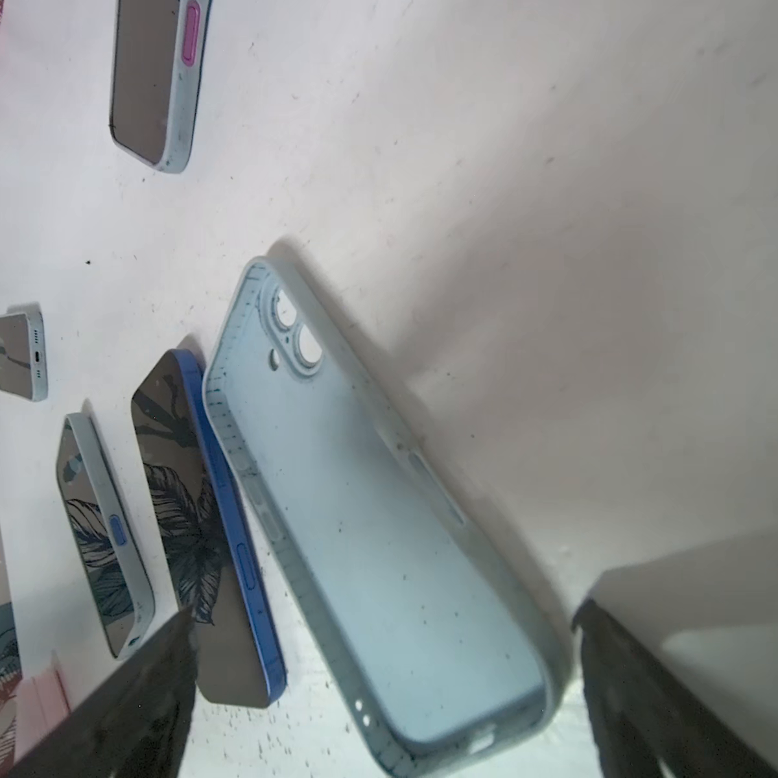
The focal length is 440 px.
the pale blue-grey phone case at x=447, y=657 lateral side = Right
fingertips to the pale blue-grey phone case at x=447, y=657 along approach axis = 16 millimeters
